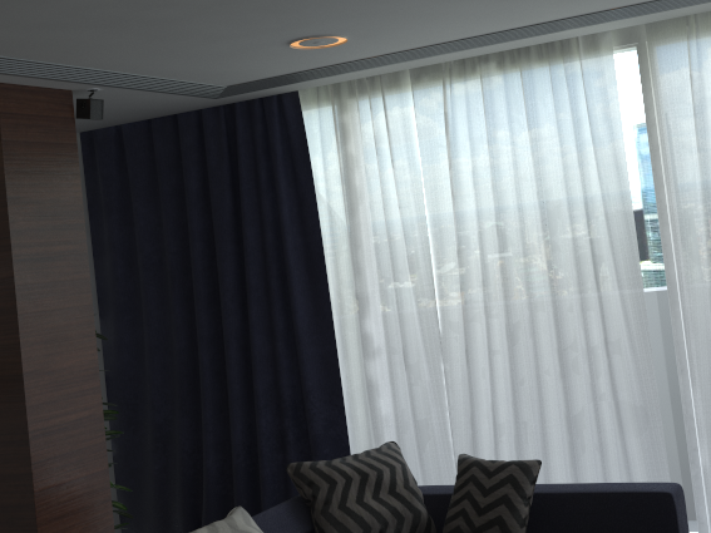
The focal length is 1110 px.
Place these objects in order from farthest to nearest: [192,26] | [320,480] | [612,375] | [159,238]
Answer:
[159,238] > [612,375] > [320,480] > [192,26]

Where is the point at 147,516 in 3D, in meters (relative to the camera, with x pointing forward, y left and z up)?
(6.75, 1.21, -1.45)

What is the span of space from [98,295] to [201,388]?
93 centimetres

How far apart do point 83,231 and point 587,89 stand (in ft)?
8.17

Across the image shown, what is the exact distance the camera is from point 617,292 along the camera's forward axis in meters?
5.34

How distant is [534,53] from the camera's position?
5.46 m

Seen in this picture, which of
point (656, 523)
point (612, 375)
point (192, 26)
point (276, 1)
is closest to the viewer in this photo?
point (276, 1)

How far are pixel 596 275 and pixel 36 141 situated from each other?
2.68 m

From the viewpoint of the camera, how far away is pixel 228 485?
650cm

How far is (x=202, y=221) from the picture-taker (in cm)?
643

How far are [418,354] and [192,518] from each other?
1.73m

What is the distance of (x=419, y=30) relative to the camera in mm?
4685

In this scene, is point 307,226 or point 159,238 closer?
point 307,226

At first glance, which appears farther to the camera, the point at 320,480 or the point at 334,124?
the point at 334,124

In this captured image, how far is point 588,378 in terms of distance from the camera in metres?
5.44

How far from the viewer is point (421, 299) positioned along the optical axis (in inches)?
230

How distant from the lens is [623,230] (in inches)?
209

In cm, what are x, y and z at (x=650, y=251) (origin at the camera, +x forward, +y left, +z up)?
(534, -144, 7)

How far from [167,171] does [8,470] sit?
6.97 ft

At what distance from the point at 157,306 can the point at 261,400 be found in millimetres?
889

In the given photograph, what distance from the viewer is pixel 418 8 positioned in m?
4.24

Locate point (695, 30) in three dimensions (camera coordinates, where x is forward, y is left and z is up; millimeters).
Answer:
(4975, -1576, 1091)

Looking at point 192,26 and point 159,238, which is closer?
point 192,26
